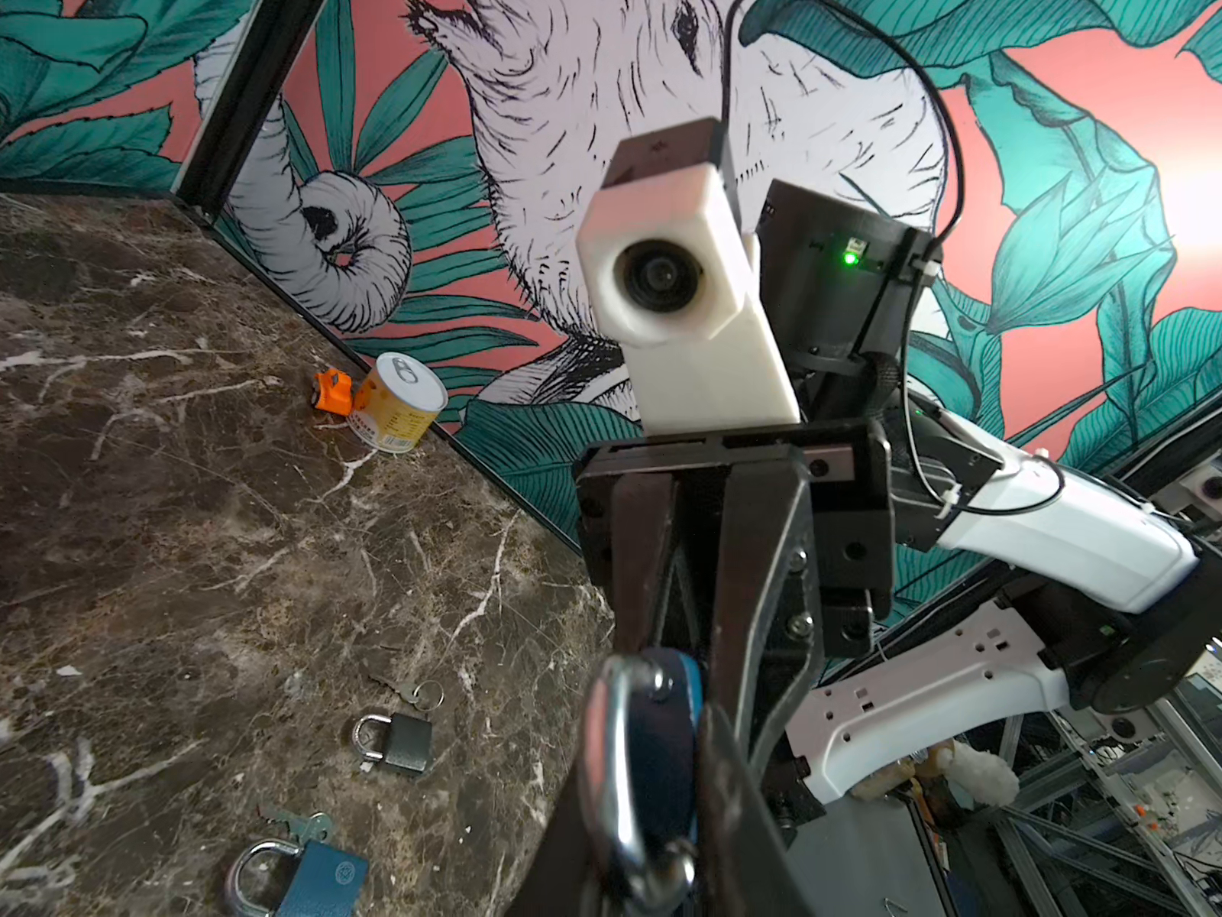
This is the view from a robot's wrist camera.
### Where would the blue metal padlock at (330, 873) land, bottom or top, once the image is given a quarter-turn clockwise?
Top

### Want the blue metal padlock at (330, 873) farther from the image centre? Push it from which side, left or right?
Right

